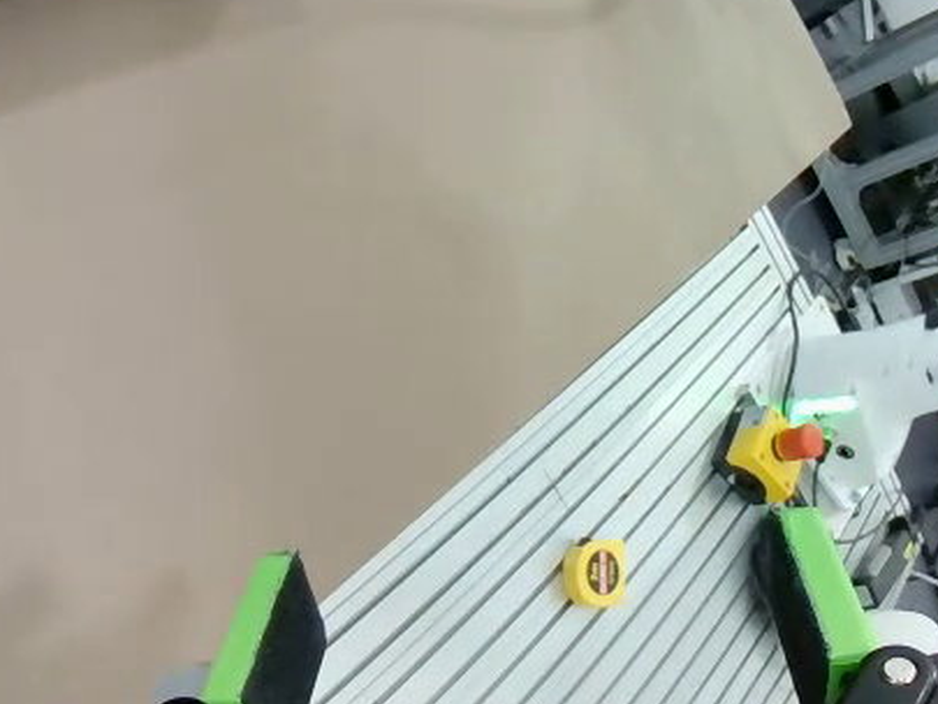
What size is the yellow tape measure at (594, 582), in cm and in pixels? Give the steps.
True size ≈ 5.8 cm
Endpoints: (594, 540), (594, 607)
Size in pixels = 607 − 540 = 67 px
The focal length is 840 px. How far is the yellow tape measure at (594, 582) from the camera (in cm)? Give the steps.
Distance from the camera = focal length × true size ÷ size in pixels = 840 × 5.8 ÷ 67 = 72.7 cm
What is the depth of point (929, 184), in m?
2.572
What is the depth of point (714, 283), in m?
0.941
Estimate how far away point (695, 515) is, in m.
0.832
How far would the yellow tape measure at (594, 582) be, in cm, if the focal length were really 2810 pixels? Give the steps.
Distance from the camera = focal length × true size ÷ size in pixels = 2810 × 5.8 ÷ 67 = 243.3 cm
